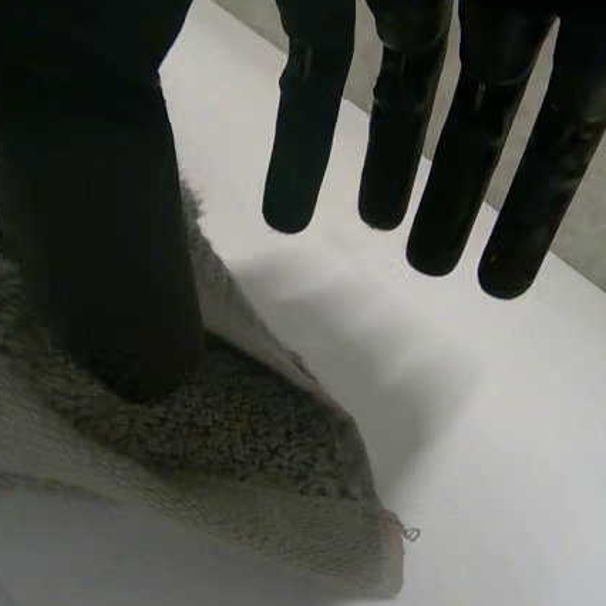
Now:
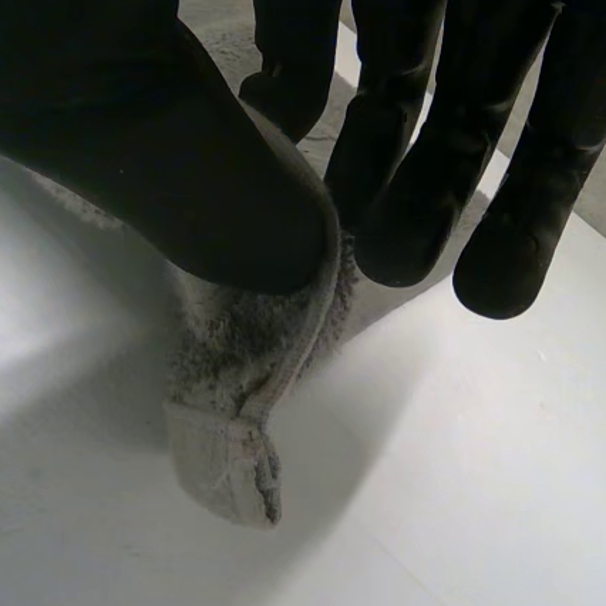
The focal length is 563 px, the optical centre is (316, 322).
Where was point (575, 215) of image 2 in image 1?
out of view
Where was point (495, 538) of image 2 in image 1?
out of view
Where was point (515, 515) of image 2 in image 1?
out of view
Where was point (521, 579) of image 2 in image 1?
out of view
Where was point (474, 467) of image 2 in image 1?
out of view
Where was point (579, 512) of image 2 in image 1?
out of view
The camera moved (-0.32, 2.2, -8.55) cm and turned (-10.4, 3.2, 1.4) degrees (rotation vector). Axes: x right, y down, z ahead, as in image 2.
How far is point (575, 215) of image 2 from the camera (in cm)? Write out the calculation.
In image 1: out of view, so can't triangulate
Estimated depth: about 59.2 cm
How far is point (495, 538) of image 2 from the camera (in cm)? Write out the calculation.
In image 1: out of view, so can't triangulate
Estimated depth: about 24.3 cm
